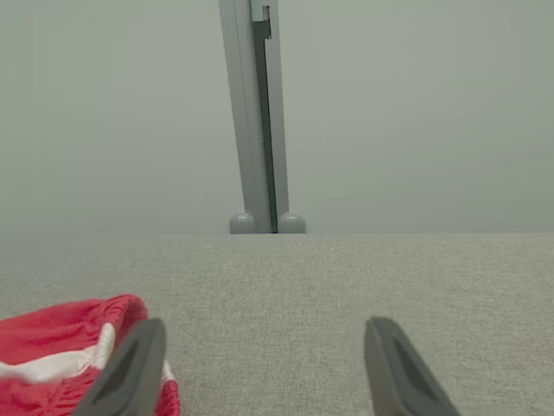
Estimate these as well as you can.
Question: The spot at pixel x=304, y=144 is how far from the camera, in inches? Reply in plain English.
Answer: The depth of the spot at pixel x=304, y=144 is 27.3 in.

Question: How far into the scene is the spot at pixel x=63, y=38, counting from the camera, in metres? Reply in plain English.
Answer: The spot at pixel x=63, y=38 lies at roughly 0.678 m from the camera.

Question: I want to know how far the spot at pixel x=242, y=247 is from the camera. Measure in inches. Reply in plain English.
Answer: The distance from the camera to the spot at pixel x=242, y=247 is 14.7 in.

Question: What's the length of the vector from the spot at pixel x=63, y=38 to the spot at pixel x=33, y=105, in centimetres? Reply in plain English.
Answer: The distance of the spot at pixel x=63, y=38 from the spot at pixel x=33, y=105 is about 10.8 cm.

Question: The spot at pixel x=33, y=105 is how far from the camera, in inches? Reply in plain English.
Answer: The spot at pixel x=33, y=105 is at a depth of 28.3 in.

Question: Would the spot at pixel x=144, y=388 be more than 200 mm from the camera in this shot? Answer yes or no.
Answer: No.

